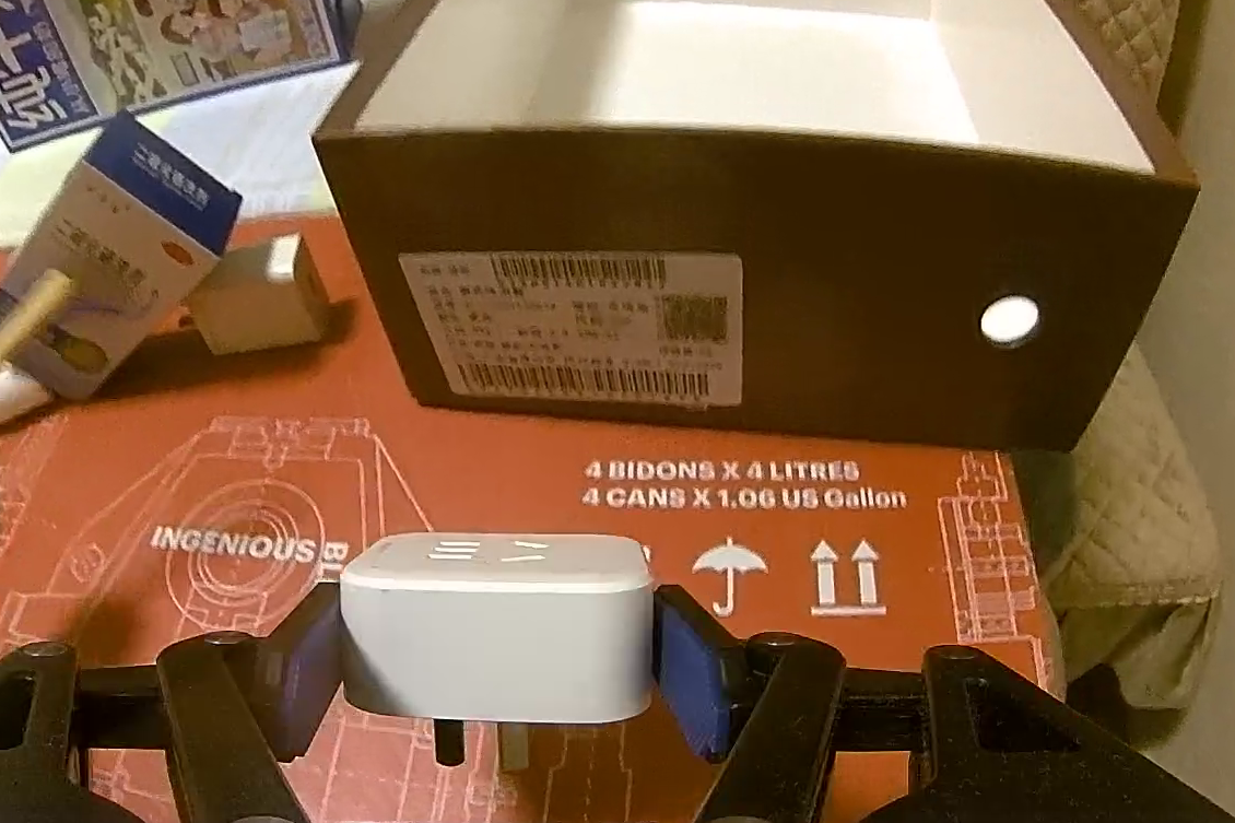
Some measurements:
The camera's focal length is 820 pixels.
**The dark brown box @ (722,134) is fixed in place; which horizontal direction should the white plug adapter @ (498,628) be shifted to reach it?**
right

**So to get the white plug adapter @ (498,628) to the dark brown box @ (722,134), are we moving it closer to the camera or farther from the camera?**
farther

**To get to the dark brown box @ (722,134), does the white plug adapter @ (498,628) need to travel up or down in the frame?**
up

